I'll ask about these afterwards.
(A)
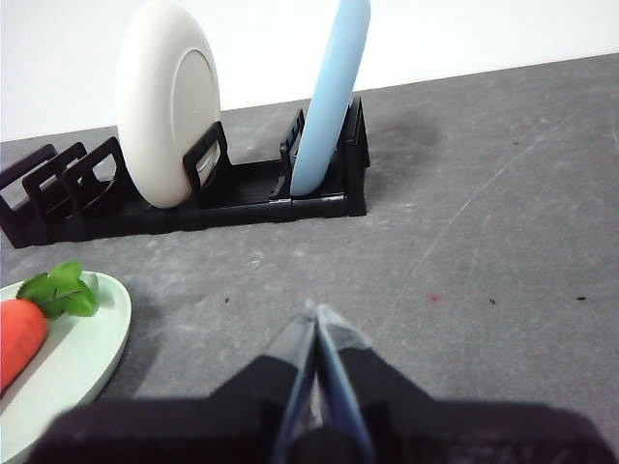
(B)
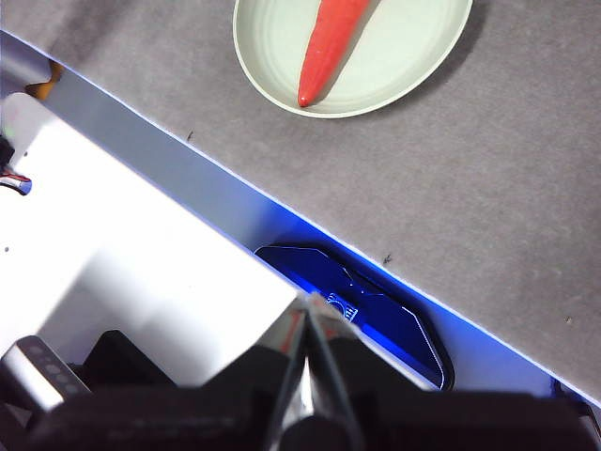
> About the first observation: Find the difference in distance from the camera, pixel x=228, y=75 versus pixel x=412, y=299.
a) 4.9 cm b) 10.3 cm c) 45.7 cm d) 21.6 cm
c
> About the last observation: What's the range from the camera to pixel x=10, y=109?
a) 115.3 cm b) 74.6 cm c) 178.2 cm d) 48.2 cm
d
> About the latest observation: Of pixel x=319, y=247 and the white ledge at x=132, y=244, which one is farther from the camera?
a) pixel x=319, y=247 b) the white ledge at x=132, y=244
a
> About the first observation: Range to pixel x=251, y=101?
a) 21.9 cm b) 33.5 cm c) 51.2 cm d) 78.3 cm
d
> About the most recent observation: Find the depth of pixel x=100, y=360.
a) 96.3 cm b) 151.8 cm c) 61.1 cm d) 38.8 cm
d
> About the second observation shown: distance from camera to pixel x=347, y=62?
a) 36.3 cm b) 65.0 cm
a
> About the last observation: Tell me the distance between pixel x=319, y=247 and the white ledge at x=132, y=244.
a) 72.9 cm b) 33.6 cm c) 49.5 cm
a
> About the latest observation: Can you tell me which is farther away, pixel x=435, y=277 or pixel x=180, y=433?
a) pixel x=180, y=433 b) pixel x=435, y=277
b
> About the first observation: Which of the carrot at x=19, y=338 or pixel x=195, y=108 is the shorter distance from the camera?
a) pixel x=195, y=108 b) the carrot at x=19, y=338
b
